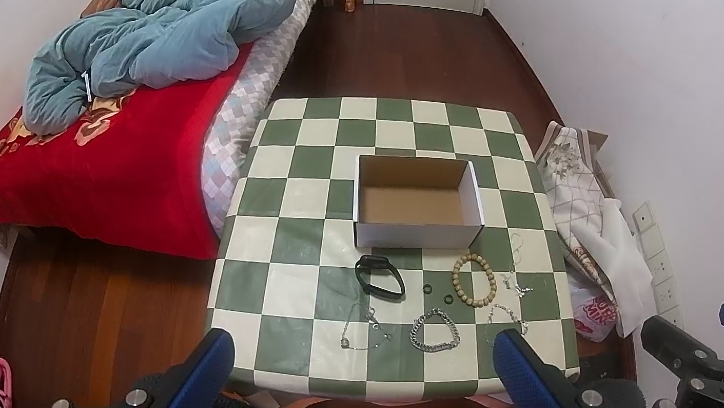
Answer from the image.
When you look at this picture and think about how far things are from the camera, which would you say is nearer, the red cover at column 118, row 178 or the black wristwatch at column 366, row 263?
black wristwatch
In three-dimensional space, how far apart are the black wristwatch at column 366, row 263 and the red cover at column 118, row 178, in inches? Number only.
22.8
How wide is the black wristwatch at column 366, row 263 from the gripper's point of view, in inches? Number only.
2.5
